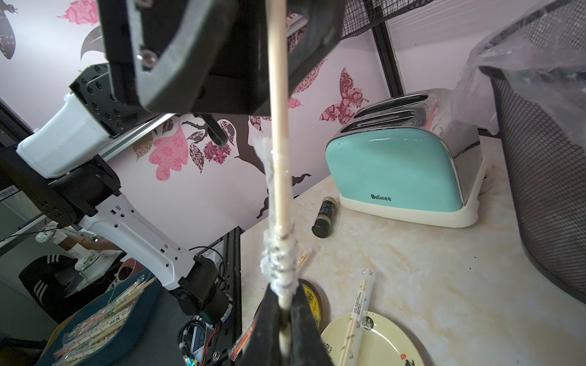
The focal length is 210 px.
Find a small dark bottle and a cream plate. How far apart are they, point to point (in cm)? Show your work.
Small dark bottle: pixel (320, 227), depth ≈ 50.2 cm
Cream plate: pixel (387, 347), depth ≈ 28.7 cm
Difference across the image ≈ 12.1 cm
Depth difference = 50.2 - 28.7 = 21.5 cm
Straight-line distance = √(difference across the image² + depth difference²) = √(12.1² + 21.5²) = 24.7 cm
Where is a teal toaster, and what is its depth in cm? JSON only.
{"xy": [407, 165], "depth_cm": 35.3}
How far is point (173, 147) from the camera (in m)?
0.649
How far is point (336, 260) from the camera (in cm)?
44.8
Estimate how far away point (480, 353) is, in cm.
24.5
